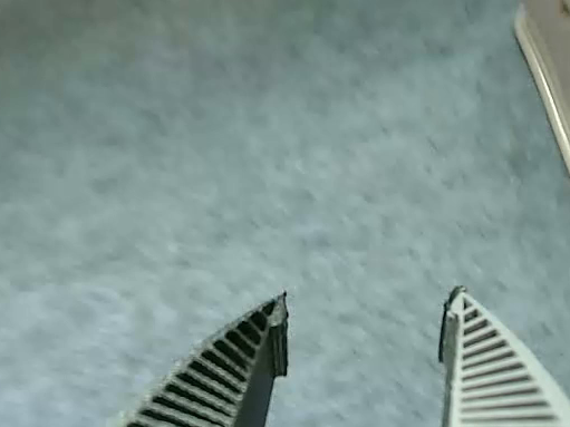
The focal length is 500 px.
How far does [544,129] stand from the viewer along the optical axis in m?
0.195

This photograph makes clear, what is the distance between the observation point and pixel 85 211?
0.859 feet

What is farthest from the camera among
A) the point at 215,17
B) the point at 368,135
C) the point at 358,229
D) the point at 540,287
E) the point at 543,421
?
the point at 215,17

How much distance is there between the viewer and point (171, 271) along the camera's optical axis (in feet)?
0.740

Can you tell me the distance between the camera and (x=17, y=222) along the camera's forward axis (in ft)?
0.903

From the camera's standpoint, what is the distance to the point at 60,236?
25.9 centimetres

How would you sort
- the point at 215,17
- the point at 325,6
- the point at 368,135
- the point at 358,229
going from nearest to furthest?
the point at 358,229, the point at 368,135, the point at 325,6, the point at 215,17

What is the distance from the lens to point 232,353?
108mm

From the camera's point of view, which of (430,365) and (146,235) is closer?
(430,365)

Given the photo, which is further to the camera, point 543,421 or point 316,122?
point 316,122

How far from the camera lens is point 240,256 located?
0.216 m

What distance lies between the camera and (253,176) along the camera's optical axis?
0.769 feet

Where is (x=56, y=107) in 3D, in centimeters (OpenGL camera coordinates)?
(-13.5, 6.3, -31.1)

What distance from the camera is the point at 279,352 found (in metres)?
0.123

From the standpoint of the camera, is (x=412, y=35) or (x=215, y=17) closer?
(x=412, y=35)

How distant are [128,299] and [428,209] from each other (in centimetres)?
13.5

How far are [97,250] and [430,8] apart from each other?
19.8 cm

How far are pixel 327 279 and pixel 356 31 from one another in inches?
5.21

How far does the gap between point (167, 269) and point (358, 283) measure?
0.286 feet

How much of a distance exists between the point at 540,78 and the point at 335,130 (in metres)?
0.087

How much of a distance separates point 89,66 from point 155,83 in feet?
0.186

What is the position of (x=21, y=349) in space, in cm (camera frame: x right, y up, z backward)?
(-11.9, -6.2, -23.4)

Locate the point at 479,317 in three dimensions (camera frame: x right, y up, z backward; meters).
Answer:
(0.044, -0.023, -0.111)
